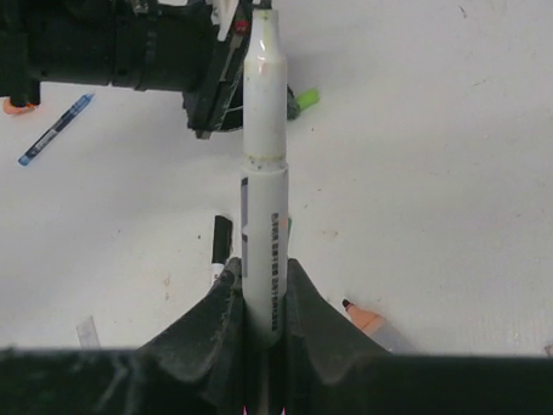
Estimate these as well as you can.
Query: In the actual world, the spot at pixel x=249, y=76 is how far from the spot at pixel x=377, y=289 (inches)? Round it.
Result: 11
Query: Along the viewing direction, how far away is the spot at pixel x=240, y=6 (inches)? Round it.
Result: 11
Query: The spot at pixel x=71, y=315 from the spot at pixel x=391, y=370, distance (inches)? Round it.
Result: 18
Query: If I'm looking through this camera, how far away is the spot at pixel x=16, y=306 (inches)? Round it.
Result: 19
